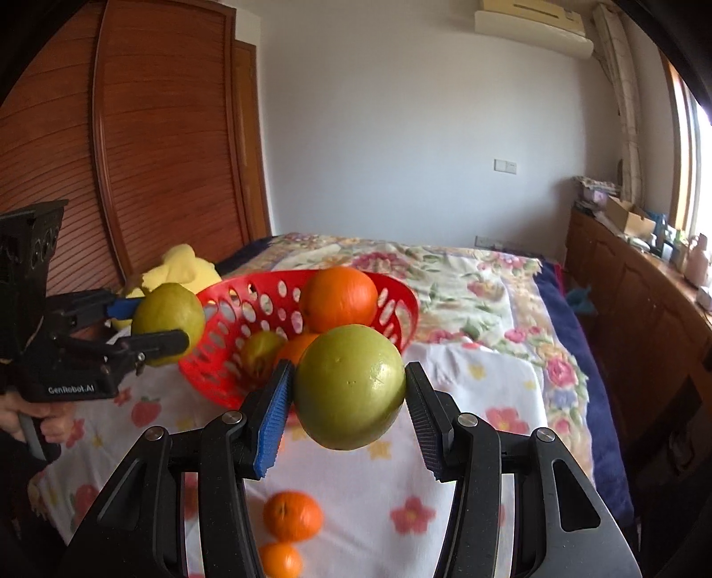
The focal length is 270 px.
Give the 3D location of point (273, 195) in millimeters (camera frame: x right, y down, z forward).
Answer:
(-666, -875, 2242)

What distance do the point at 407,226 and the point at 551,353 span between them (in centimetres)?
154.4

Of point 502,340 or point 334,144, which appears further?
point 334,144

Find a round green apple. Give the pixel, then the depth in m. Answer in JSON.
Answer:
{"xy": [349, 387], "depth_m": 0.095}

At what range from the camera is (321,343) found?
111mm

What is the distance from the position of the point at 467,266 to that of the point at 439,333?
19.69 inches

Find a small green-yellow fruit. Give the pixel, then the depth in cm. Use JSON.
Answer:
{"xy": [260, 351], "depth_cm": 26.3}

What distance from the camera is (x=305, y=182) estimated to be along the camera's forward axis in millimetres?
2084

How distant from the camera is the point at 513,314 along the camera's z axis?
0.81 meters

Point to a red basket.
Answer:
(403, 311)

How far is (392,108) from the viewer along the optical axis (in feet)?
5.16

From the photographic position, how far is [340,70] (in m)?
1.51

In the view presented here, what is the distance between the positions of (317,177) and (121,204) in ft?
5.28

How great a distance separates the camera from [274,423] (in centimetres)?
8.2

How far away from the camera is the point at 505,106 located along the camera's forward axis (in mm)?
1285

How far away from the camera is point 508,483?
17.2cm

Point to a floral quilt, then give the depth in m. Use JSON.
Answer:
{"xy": [467, 276], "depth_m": 1.051}

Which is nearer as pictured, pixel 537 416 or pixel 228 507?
pixel 228 507

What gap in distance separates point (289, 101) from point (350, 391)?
7.633ft

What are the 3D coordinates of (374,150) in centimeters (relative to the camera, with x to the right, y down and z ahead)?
(18.3, -104.6, 178.2)

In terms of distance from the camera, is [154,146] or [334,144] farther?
[334,144]
